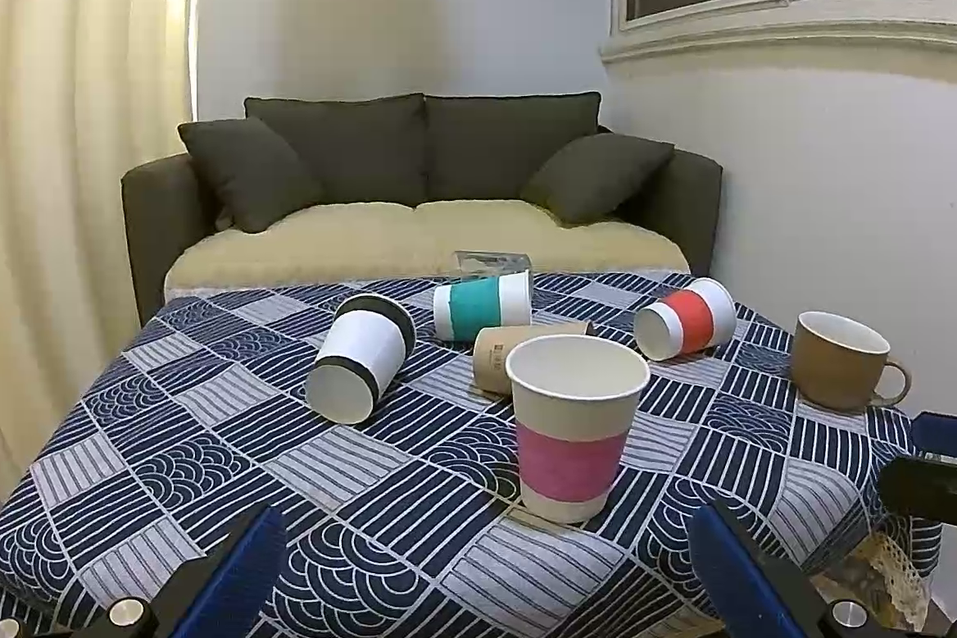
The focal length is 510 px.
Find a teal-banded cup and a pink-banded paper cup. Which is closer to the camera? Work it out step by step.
Teal-banded cup: at (468, 308), depth ≈ 46.6 cm
Pink-banded paper cup: at (581, 378), depth ≈ 27.6 cm
Compare the depths: 27.6 < 46.6
Closer to the camera: pink-banded paper cup
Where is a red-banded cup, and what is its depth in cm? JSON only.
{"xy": [695, 319], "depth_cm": 45.7}
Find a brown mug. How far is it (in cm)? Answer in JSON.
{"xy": [841, 356], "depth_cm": 36.5}
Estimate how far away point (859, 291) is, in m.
0.72
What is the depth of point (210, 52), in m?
1.23
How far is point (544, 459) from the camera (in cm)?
26.0
